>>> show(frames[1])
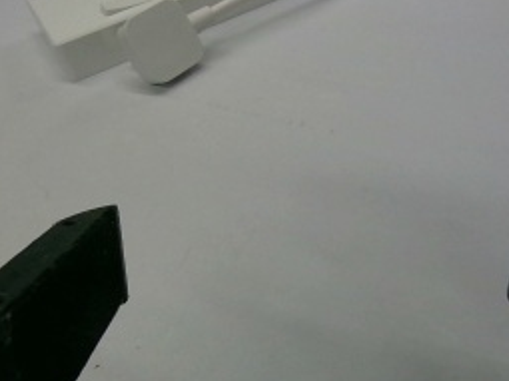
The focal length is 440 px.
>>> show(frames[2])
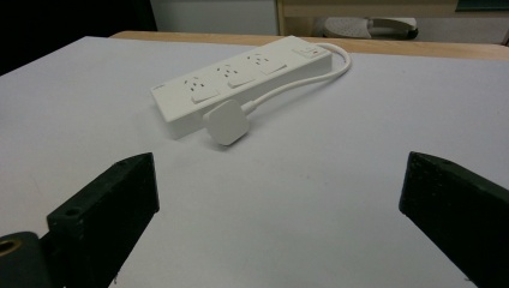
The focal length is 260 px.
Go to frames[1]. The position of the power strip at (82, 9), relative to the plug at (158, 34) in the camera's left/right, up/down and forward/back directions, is 2.3 inches left, 1.2 inches up and 1.6 inches forward.
